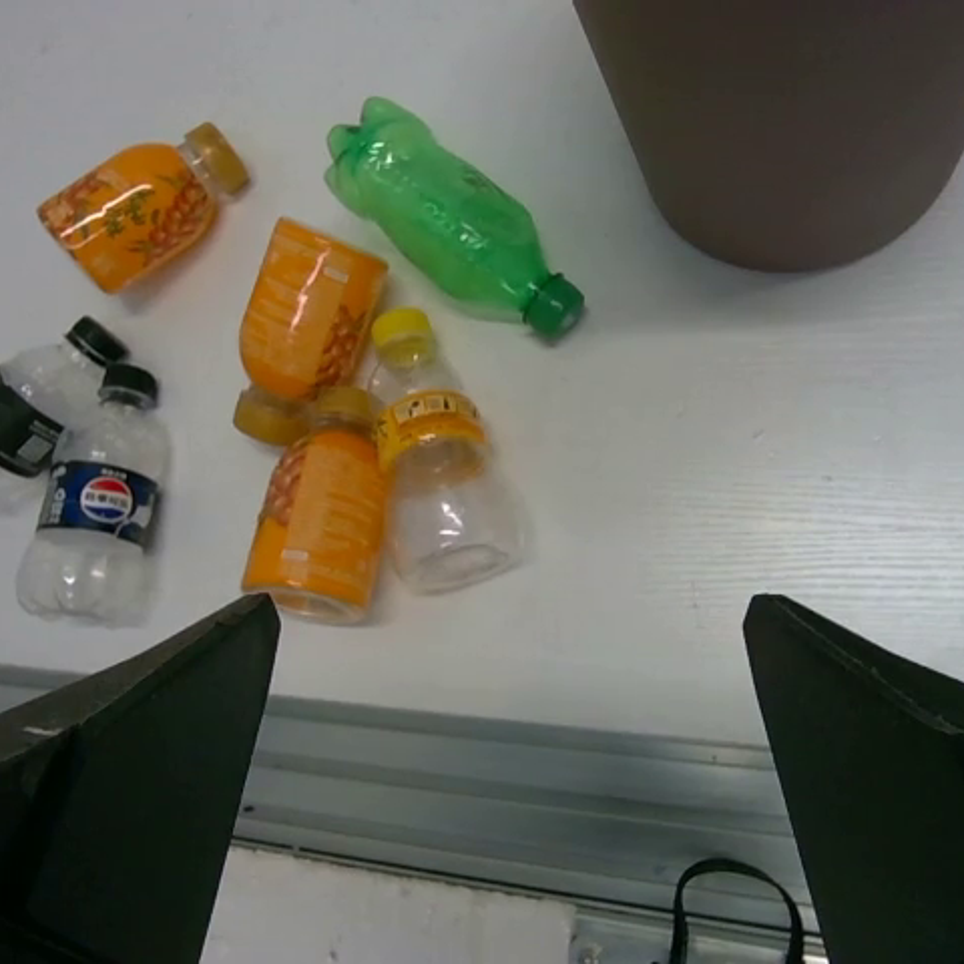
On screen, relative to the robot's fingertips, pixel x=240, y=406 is higher.
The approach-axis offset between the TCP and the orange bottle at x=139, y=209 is 350mm.
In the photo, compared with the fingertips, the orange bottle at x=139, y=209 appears higher.
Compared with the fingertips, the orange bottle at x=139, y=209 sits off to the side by 218mm left.
